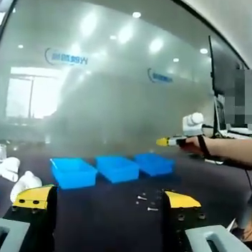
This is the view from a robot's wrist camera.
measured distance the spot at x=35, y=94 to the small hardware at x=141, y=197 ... 649mm
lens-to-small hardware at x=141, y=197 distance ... 381mm
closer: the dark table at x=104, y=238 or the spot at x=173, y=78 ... the dark table at x=104, y=238
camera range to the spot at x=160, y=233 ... 231mm
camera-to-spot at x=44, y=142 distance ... 676mm
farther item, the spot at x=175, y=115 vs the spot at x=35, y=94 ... the spot at x=175, y=115
